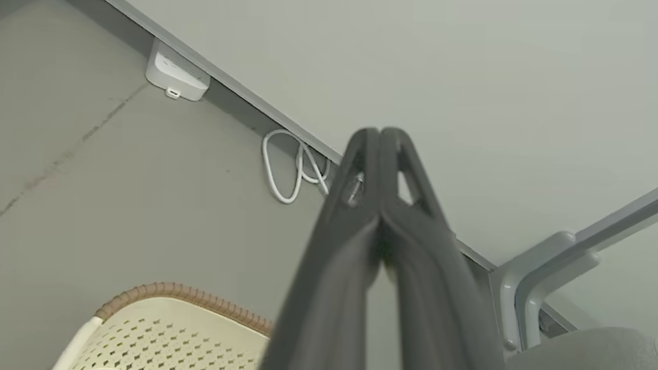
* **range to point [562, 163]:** 77.2 cm
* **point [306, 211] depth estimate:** 84.1 cm
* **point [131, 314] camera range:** 46.0 cm
